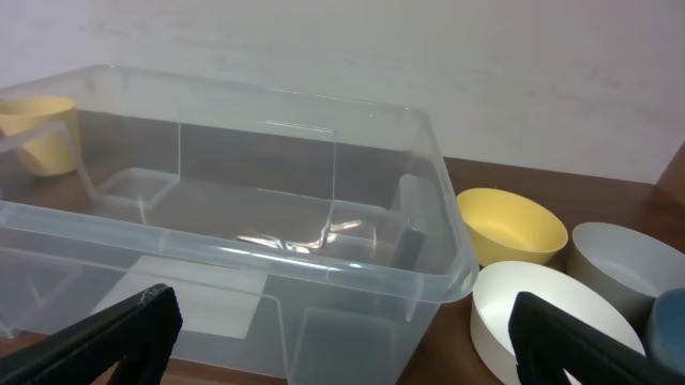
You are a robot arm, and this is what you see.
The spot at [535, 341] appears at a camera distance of 83 millimetres.
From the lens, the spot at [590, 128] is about 529 millimetres away.
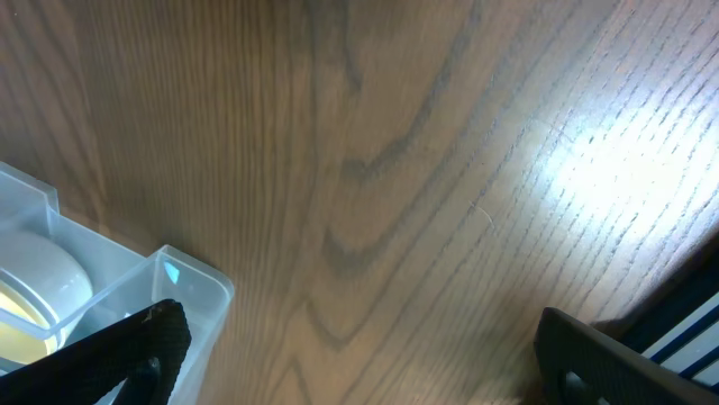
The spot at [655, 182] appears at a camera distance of 183 millimetres.
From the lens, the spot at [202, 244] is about 289 millimetres away.
